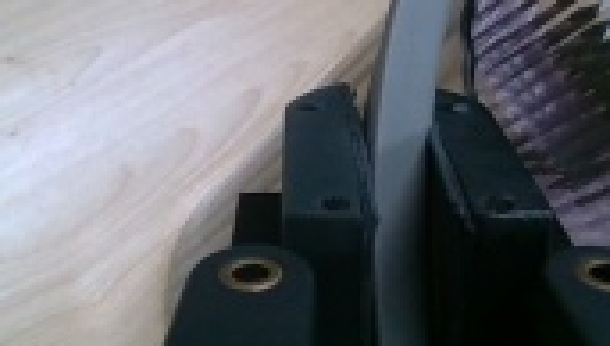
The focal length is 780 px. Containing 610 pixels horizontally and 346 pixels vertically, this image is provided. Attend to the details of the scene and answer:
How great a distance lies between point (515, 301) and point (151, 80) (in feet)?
1.17

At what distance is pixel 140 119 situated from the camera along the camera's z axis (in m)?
0.40

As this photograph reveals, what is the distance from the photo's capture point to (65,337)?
35.3 centimetres

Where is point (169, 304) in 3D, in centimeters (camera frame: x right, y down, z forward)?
(-6.4, 6.2, 37.4)

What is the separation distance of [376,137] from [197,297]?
0.03 meters

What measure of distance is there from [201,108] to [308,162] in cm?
34.0

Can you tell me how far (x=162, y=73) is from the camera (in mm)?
416

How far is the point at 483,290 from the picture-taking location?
0.253ft

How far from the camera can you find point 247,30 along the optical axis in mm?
450

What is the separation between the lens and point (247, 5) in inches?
17.93

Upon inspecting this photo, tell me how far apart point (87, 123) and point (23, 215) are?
0.06m

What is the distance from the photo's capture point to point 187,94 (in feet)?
1.38

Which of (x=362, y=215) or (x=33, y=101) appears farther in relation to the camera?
(x=33, y=101)

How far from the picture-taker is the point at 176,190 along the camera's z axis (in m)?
0.40

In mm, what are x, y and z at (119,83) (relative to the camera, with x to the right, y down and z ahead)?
(-97, -47, 403)

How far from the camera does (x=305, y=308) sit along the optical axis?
0.07 meters

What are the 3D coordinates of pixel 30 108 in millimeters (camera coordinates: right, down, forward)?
(-134, -31, 377)

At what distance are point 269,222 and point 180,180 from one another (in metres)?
0.32

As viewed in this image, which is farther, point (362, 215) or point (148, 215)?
point (148, 215)

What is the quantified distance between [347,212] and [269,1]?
40.3 cm
